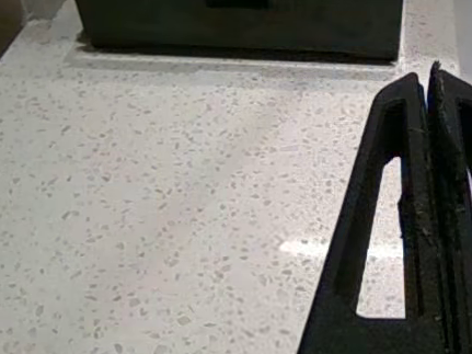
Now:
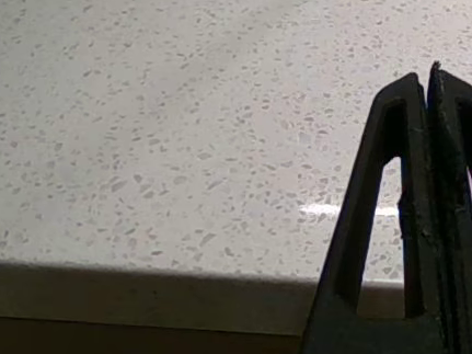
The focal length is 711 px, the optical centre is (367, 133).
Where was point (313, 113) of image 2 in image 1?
[291, 264]
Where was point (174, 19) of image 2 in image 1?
[153, 144]
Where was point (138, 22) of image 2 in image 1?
[116, 149]
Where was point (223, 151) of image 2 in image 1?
[203, 314]
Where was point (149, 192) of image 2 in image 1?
out of view
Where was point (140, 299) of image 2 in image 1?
out of view
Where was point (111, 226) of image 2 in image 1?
out of view
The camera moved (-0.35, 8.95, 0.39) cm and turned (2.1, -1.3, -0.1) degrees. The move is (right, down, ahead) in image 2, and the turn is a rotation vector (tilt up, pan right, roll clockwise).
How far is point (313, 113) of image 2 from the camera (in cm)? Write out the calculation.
In image 1: (291, 264)
Lens distortion: small
Without the rotation = (291, 264) rotated by (-2.1, 1.3, 0.1) degrees = (307, 291)
Parallax in y = 291 - 113 = 178 px
Pixels from centre = 291 - 133 = 158 px
Depth = (focal length * move down - pixels from centre * move ahead) / parallax = (711 * 8.95 - 158 * 0.39) / 178 = (6363.45 - 61.62) / 178 = 6301.83 / 178 = 35.4 cm
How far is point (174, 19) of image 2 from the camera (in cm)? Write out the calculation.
In image 1: (153, 144)
Lens distortion: small
Without the rotation = (153, 144) rotated by (-2.1, 1.3, 0.1) degrees = (170, 170)
Parallax in y = 170 - 19 = 151 px
Pixels from centre = 170 - 133 = 37 px
Depth = (focal length * move down - pixels from centre * move ahead) / parallax = (711 * 8.95 - 37 * 0.39) / 151 = (6363.45 - 14.43) / 151 = 6349.02 / 151 = 42.0 cm
